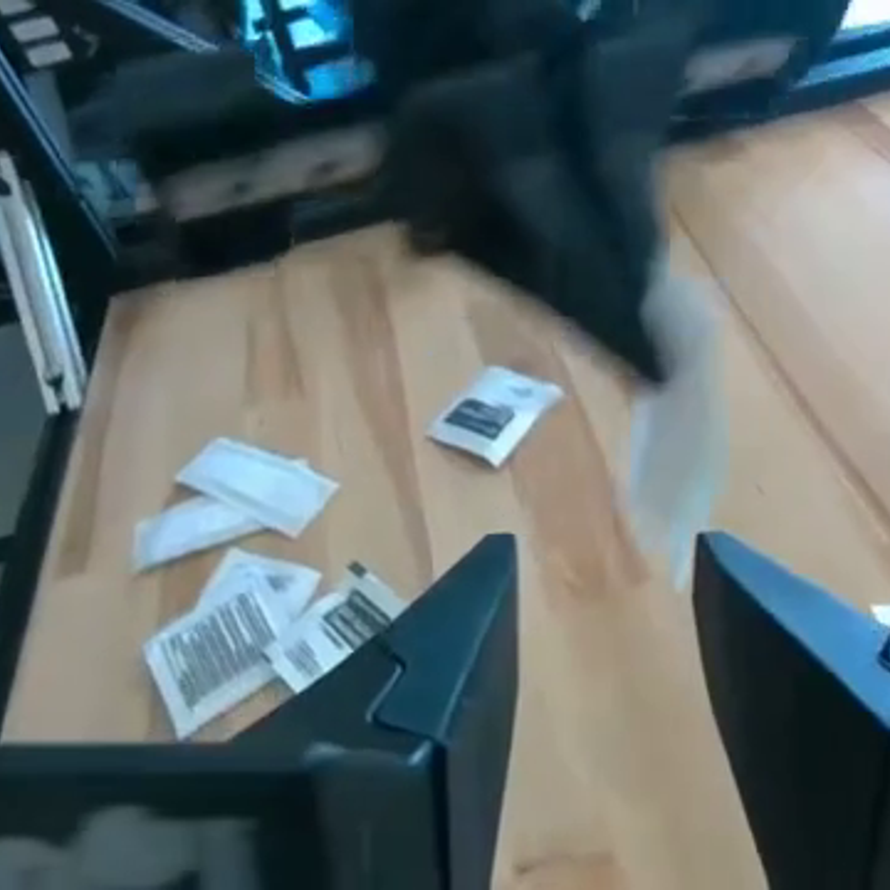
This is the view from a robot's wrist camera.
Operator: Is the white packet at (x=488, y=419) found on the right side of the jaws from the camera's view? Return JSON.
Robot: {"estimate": false}
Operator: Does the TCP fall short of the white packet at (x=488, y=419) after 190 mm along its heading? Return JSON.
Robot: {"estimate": true}
